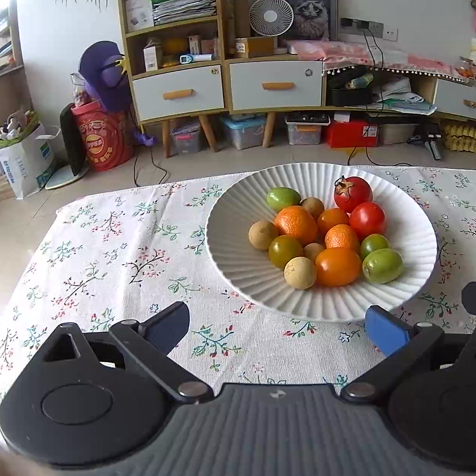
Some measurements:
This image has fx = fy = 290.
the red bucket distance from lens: 101.2 cm
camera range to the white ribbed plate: 22.3 cm
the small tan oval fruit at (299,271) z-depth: 20.6 cm
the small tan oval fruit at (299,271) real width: 2.4 cm
